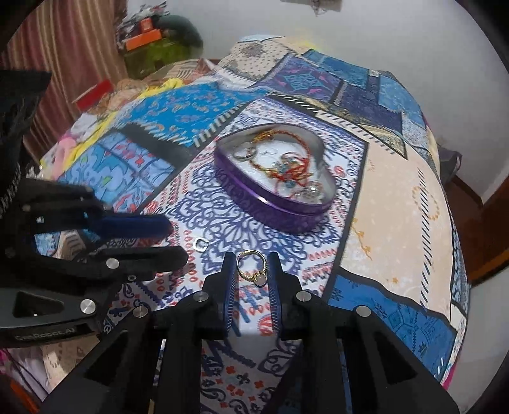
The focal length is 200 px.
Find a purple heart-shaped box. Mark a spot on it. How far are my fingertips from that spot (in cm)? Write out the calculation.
Where the fingertips would meet: pixel (249, 264), depth: about 12.9 cm
Purple heart-shaped box: pixel (285, 214), depth: about 13.2 cm
Forward = object depth - fingertip depth = 13.2 - 12.9 = 0.3 cm
Right of the fingertips: about 2.4 cm
Down from the fingertips: about -3.4 cm
Total distance = sqrt(forward^2 + right^2 + down^2) = sqrt(0.3^2 + 2.4^2 + (-3.4)^2) = 4.2 cm
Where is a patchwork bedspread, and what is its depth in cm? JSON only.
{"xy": [384, 249], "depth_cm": 14.2}
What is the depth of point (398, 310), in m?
0.103
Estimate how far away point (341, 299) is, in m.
0.112
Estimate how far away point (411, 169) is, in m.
0.211
